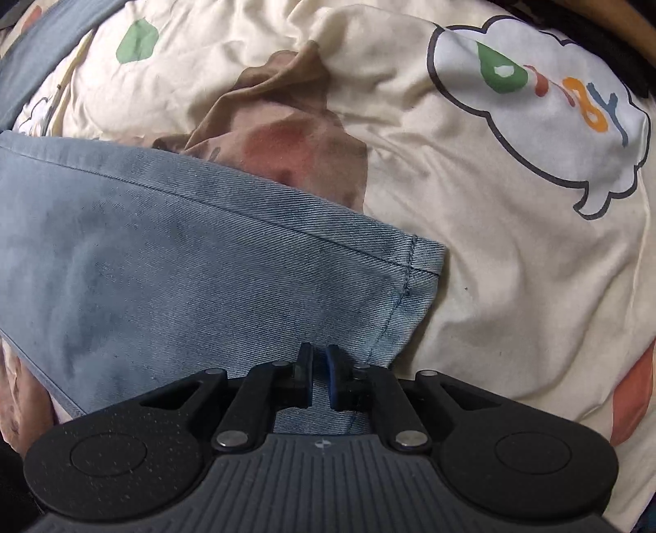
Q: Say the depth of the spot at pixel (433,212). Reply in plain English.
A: 13.7 cm.
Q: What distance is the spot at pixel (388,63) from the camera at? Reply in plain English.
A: Approximately 12.5 cm.
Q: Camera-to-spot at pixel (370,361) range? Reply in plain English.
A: It's about 14.2 cm away.
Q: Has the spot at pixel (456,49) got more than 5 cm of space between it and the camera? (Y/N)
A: Y
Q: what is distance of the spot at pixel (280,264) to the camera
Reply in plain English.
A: Looks like 14.5 cm.
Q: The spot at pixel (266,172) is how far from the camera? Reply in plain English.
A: It's about 14.1 cm away.
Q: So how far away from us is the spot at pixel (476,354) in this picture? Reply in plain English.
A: Depth: 13.0 cm.
